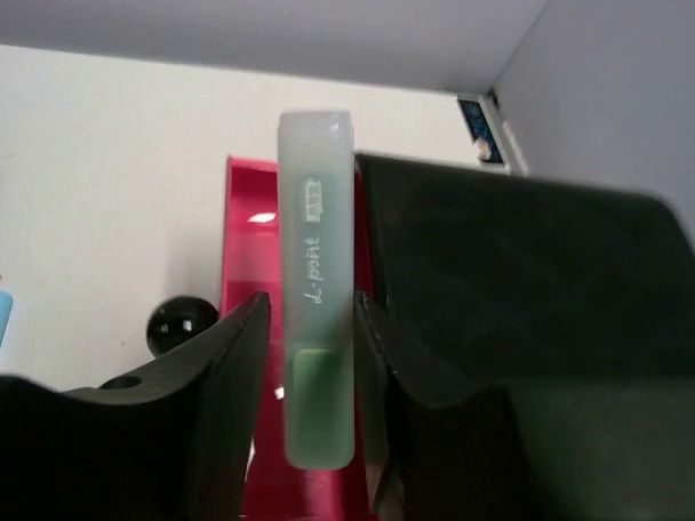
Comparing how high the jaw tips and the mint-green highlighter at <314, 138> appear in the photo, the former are lower.
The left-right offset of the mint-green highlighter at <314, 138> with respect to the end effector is 0.2 centimetres to the right.
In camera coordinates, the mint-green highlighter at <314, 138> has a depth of 12.9 centimetres.
